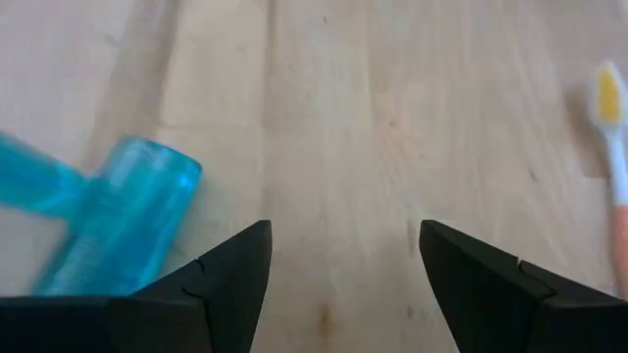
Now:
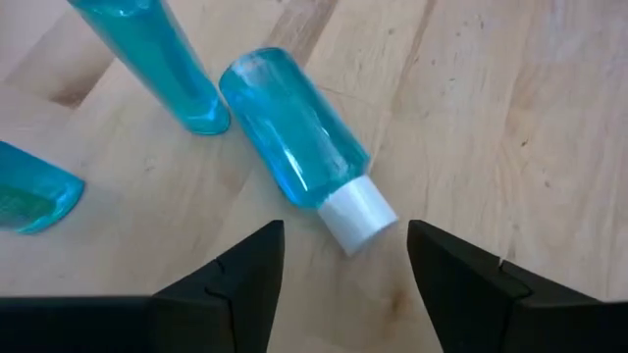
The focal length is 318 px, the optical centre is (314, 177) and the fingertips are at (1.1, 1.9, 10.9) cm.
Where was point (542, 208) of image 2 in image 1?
[423, 180]
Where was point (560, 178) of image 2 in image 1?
[430, 148]
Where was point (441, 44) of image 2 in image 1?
[293, 48]
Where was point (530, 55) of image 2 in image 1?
[375, 40]
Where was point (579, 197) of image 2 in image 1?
[449, 161]
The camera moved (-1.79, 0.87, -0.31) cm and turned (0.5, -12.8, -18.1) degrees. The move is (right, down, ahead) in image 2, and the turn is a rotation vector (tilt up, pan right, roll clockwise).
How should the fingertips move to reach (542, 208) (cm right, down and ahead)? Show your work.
In image 1: (423, 180)
Lens distortion: small
Without the rotation = (423, 180) rotated by (-0.5, 12.8, 18.1) degrees = (502, 233)
Shift in x = 502 - 542 = -40 px
Pixels from centre = 502 - 314 = 188 px
Depth = (focal length * move right - pixels from centre * move ahead) / shift = (318 * (-1.79) - 188 * (-0.31)) / (-40) = (-569.22 - (-58.28)) / (-40) = -510.94 / (-40) = 12.8 cm
Right of the camera = (x - centre x) * depth / focal length = (542 - 314) * 12.8 / 318 = 9.2 cm
Down from the camera = (y - centre y) * depth / focal length = (208 - 177) * 12.8 / 318 = 1.2 cm
Offset = (right, down, depth) - fingertips = (9.2, 1.2, 12.8) - (1.1, 1.9, 10.9) = (8.1, -0.7, 1.9) cm
Between the fingers? no
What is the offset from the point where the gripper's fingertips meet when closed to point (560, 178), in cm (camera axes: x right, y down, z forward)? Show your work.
In image 1: (430, 148)
Lens distortion: small
Without the rotation = (430, 148) rotated by (-0.5, 12.8, 18.1) degrees = (521, 201)
Shift in x = 521 - 560 = -39 px
Pixels from centre = 521 - 314 = 207 px
Depth = (focal length * move right - pixels from centre * move ahead) / shift = (318 * (-1.79) - 207 * (-0.31)) / (-39) = (-569.22 - (-64.17)) / (-39) = -505.05 / (-39) = 13.0 cm
Right of the camera = (x - centre x) * depth / focal length = (560 - 314) * 13.0 / 318 = 10.1 cm
Down from the camera = (y - centre y) * depth / focal length = (178 - 177) * 13.0 / 318 = 0.0 cm
Offset = (right, down, depth) - fingertips = (10.1, 0.0, 13.0) - (1.1, 1.9, 10.9) = (9.0, -1.9, 2.1) cm
Between the fingers? no
